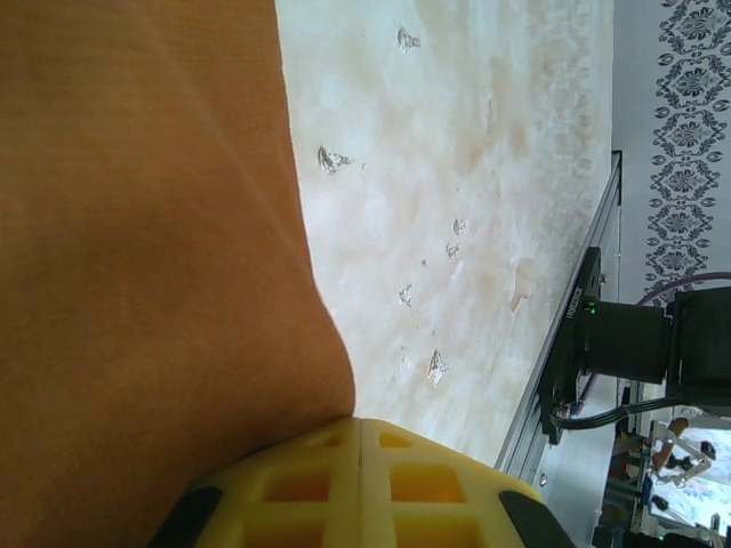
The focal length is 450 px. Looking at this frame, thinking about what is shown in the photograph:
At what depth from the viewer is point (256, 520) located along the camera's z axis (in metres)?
0.059

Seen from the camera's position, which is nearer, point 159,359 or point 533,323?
point 159,359

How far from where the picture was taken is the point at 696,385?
30.9cm

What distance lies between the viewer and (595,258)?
414mm

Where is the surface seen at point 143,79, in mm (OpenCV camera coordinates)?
(-31, -28, 64)

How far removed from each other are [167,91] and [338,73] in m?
0.049

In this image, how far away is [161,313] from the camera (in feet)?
0.227

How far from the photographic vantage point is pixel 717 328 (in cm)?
30.7

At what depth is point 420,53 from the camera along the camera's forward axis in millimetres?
134

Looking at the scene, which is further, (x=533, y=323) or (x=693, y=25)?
(x=693, y=25)

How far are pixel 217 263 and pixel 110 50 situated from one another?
0.110 ft

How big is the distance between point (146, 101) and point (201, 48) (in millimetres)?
15

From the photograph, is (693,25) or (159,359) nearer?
(159,359)

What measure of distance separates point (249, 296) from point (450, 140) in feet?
0.344

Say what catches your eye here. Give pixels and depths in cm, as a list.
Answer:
- cloth (147, 251): 6.7 cm

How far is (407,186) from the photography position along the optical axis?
136mm

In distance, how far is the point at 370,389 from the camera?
13.1cm

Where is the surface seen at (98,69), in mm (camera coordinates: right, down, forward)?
(-35, -28, 59)
